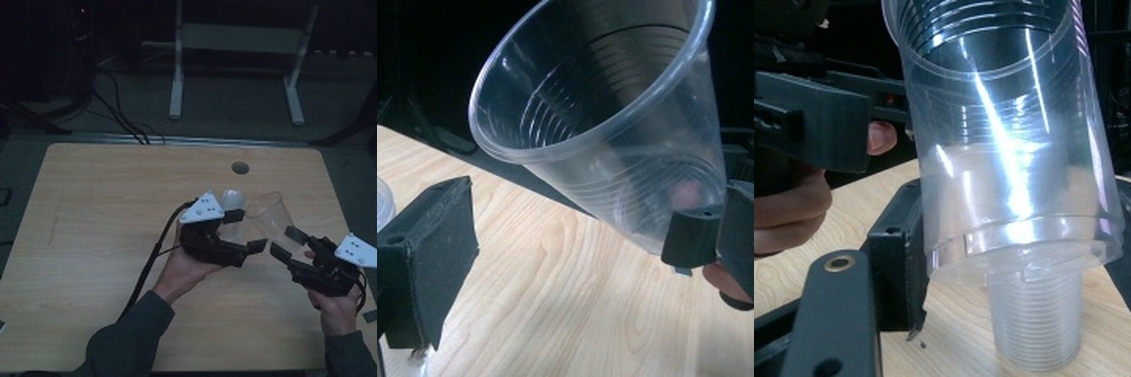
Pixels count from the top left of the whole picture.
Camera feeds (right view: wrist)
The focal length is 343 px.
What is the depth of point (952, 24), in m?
0.077
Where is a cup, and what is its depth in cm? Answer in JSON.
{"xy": [1014, 148], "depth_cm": 7.2}
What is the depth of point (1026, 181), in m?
0.070
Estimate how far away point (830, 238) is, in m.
0.466
